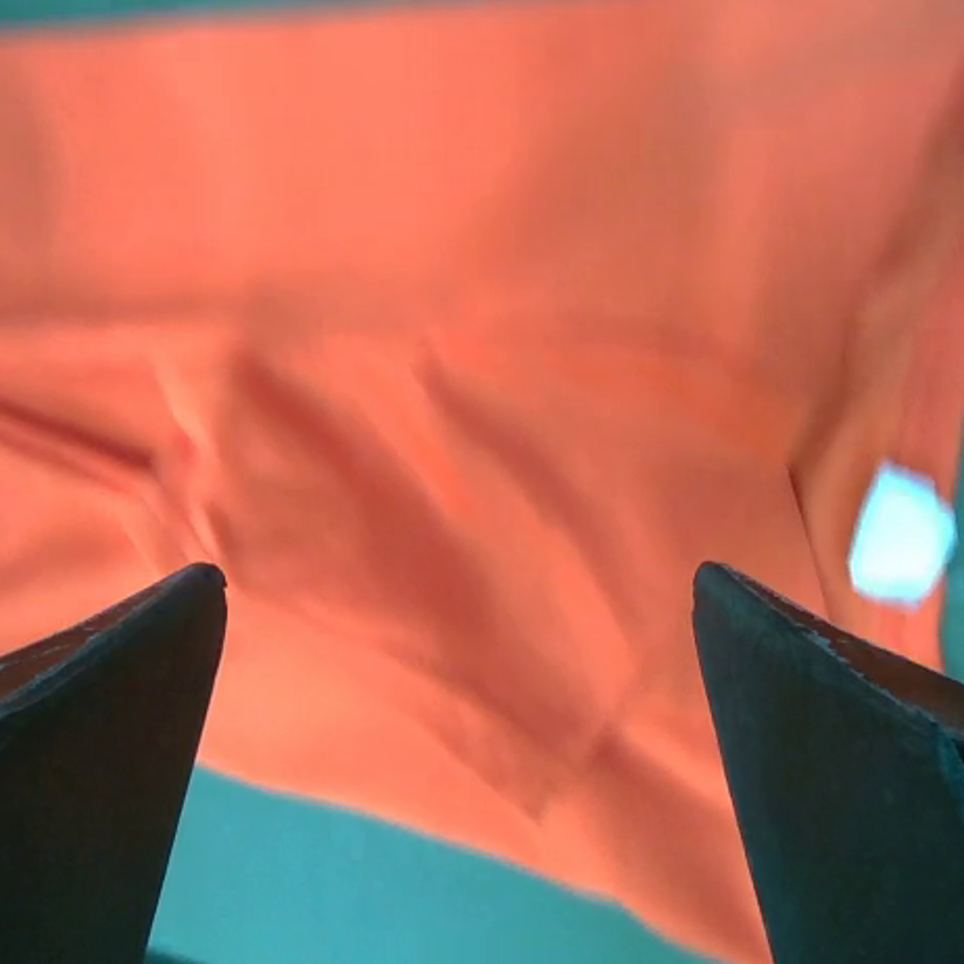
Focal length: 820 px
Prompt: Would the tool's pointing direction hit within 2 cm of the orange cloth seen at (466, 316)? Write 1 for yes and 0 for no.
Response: 1

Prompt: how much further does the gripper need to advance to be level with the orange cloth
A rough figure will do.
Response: approx. 9 cm

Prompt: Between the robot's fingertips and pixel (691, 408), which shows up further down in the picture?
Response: the robot's fingertips

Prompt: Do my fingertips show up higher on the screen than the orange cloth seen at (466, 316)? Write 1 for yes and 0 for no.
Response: 0

